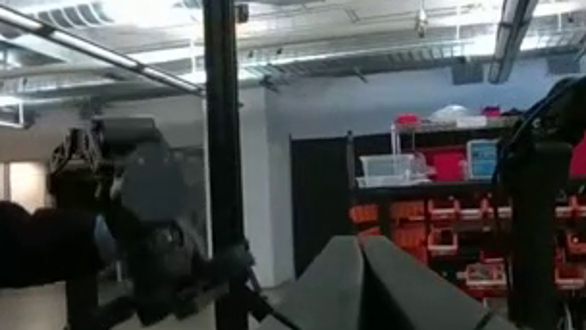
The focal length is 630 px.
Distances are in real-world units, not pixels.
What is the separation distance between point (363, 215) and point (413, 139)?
203.6 cm

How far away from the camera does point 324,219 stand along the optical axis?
5.203 meters

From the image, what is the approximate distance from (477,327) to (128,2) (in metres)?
4.980

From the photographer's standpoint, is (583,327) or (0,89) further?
(0,89)

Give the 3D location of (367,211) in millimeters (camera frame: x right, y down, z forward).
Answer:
(362, 226, 3060)

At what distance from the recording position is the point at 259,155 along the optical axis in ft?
19.450

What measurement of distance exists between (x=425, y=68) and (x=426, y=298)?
5.948 metres

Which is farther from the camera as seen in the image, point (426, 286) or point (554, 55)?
point (554, 55)

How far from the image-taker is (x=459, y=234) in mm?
2515

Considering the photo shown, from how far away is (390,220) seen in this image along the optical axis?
9.866 feet

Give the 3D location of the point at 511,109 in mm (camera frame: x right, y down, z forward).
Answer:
(1919, -490, 5467)

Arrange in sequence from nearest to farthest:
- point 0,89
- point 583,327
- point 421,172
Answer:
point 583,327
point 421,172
point 0,89

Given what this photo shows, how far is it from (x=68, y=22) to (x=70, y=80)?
0.924 metres

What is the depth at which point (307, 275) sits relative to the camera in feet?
0.289

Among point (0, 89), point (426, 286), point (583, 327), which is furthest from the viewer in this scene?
point (0, 89)

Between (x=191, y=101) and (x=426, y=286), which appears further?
(x=191, y=101)

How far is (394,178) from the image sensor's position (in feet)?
10.101

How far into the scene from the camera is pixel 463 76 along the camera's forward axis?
5.776m

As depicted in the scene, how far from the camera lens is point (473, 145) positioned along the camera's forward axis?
8.165 ft

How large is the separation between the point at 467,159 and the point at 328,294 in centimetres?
249.8

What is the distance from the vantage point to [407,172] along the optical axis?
307.4cm

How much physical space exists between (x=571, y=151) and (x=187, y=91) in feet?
17.508

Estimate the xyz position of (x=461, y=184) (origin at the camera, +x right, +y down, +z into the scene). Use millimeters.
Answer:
(668, 76, 2478)
